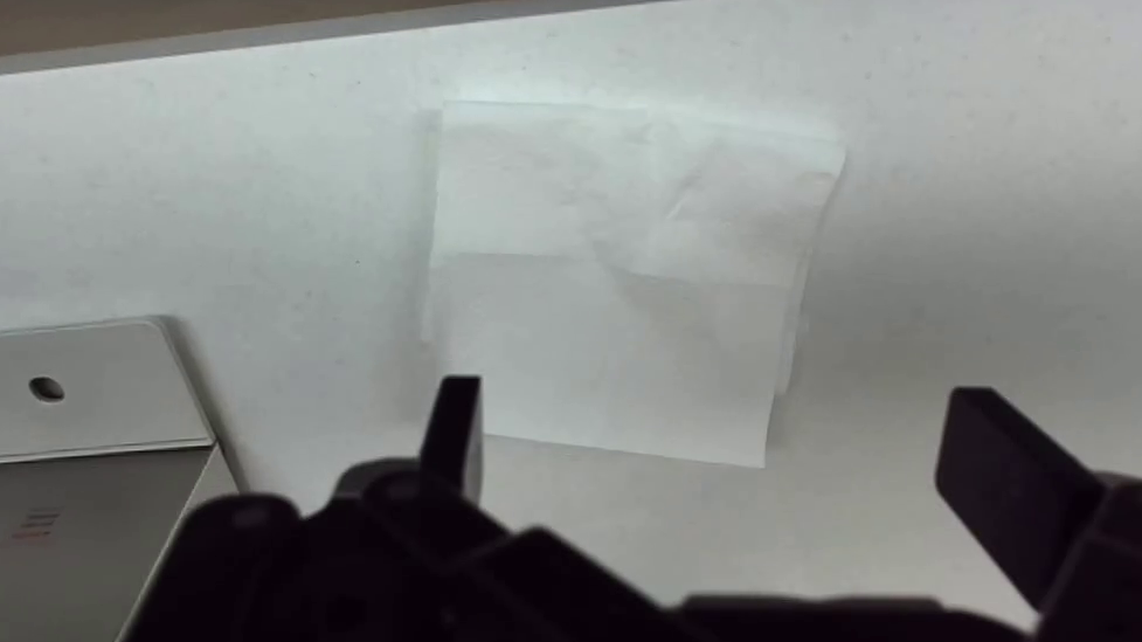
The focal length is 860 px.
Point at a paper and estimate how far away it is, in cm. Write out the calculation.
Location: (627, 221)
Edges: (431, 256), (797, 302)
Span in pixels = √((797 - 431)² + (302 - 256)²) = 369 px
Actual span ≈ 21.9 cm
Depth = focal length · actual span / span in pixels = 860 · 21.9 / 369 = 51.0 cm
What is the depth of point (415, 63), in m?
0.45
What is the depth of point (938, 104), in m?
0.45
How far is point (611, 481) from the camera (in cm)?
60.1
